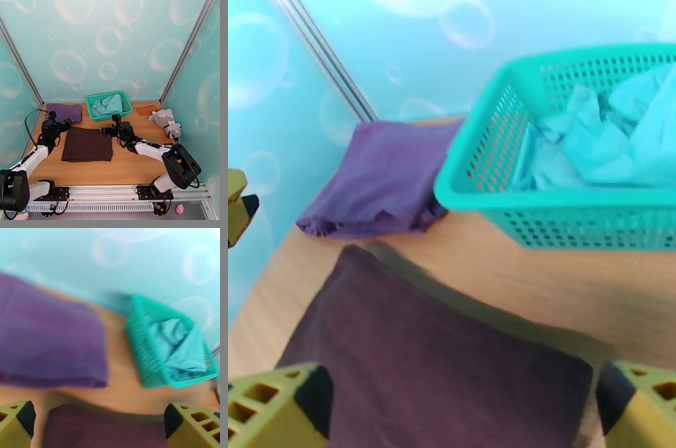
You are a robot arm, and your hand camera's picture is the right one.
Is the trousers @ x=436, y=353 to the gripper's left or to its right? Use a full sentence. From the hand's current position, the trousers @ x=436, y=353 is to the left.
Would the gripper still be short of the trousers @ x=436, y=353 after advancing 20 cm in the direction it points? no
